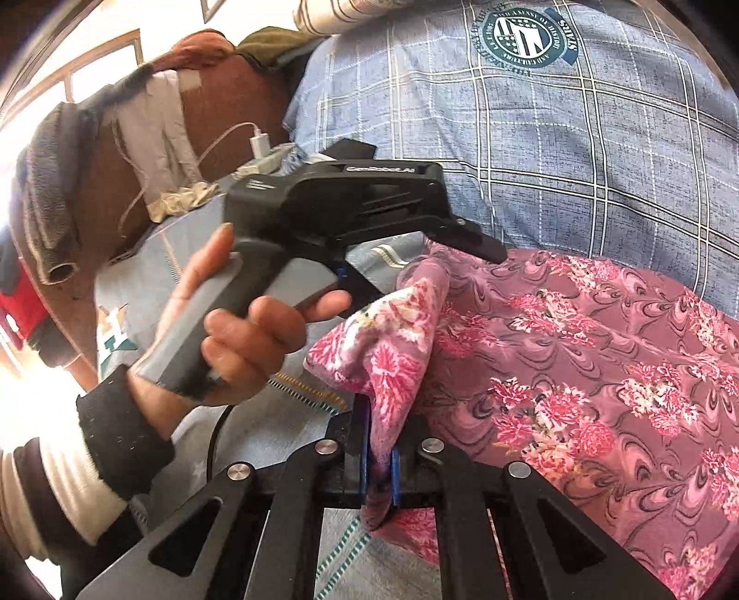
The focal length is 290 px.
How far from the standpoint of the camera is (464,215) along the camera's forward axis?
1.243 feet

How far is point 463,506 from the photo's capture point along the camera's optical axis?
0.05 meters

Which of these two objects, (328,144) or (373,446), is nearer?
(373,446)

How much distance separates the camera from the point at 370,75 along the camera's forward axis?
15.02 inches

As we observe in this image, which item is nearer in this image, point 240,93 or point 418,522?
point 418,522

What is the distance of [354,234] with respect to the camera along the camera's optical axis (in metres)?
0.15

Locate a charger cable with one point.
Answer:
(260, 145)

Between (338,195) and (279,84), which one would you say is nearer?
(338,195)

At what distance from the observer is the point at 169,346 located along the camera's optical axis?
0.11 metres

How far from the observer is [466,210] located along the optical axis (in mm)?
375

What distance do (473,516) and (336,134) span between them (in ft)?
1.86

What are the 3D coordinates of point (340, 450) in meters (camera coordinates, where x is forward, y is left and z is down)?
(0.079, 0.010, 0.041)

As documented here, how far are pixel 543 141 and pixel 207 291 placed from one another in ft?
1.27

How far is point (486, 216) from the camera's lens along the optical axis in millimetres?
358

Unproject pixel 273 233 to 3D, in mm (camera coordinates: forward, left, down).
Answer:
(144, 54, -44)

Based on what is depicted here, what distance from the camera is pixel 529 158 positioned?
0.28 meters

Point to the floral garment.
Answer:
[577,369]

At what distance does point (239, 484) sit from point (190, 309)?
0.09 m

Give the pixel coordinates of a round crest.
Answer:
(525, 39)

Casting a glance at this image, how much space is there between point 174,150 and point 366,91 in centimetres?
44.6
